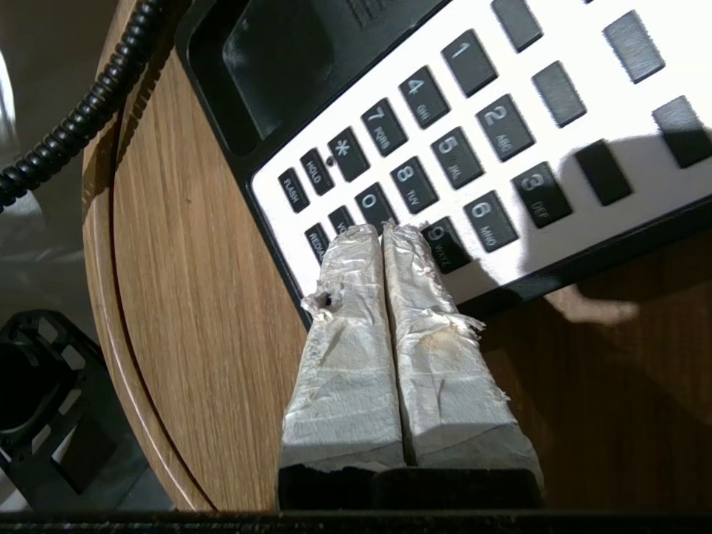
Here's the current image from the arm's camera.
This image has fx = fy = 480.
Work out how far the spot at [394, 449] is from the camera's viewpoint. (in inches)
Estimated at 2.7 in.
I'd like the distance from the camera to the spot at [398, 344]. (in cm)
Around 8.8 cm.
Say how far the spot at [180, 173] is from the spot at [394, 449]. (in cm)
They're about 20.0 cm apart.
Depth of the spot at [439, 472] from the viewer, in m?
Estimated at 0.066 m.
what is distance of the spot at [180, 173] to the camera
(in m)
Close to 0.232 m.
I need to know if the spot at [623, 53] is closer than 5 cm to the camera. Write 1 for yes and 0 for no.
0
